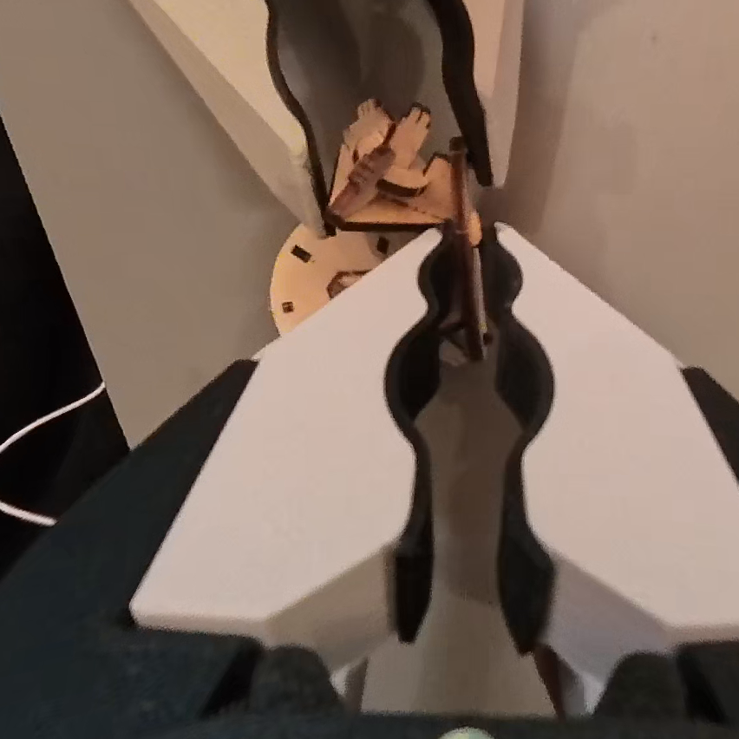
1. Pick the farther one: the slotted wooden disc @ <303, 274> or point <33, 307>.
point <33, 307>
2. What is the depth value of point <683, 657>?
6.1 cm
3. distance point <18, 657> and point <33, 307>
21.7 cm
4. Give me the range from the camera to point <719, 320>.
17.7 cm
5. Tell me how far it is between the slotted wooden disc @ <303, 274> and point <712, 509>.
15.3 cm
